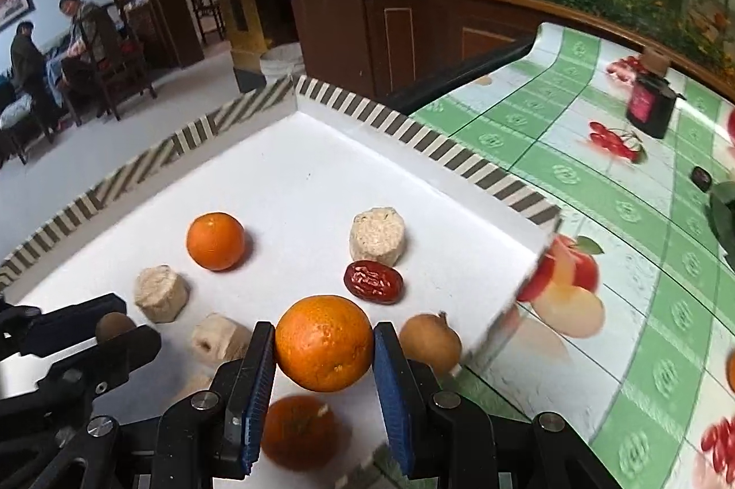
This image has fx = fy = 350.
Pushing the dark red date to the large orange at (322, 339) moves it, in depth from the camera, closer
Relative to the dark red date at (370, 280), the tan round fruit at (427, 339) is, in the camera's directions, 19 mm to the right, 21 mm down and 31 mm back.
